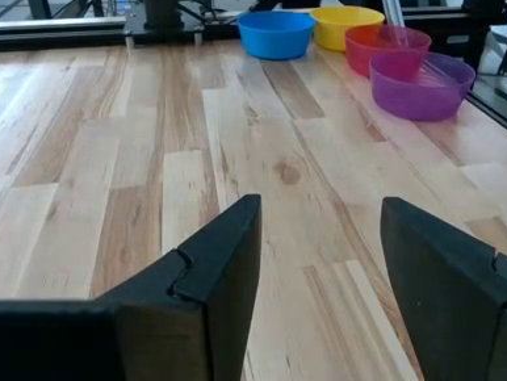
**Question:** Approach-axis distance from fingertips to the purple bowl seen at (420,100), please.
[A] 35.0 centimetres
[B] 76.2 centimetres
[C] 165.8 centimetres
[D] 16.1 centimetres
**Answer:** [A]

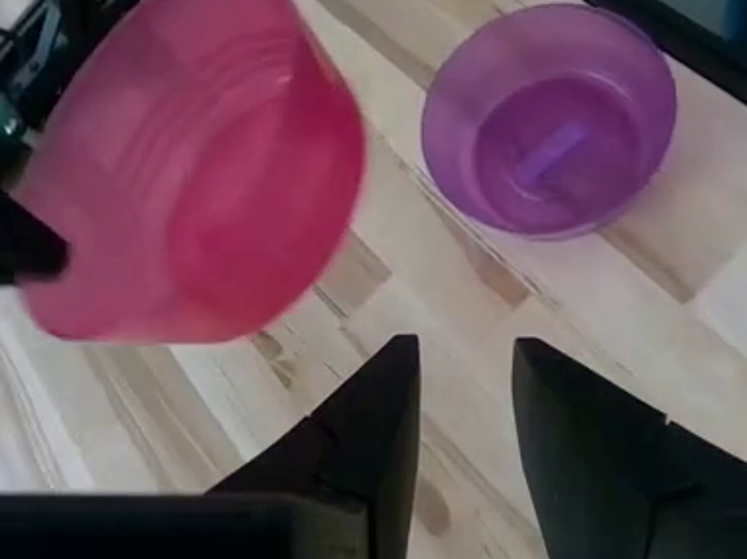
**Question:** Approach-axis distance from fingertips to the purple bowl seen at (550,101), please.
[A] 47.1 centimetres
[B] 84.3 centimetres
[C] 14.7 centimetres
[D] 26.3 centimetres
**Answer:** [D]

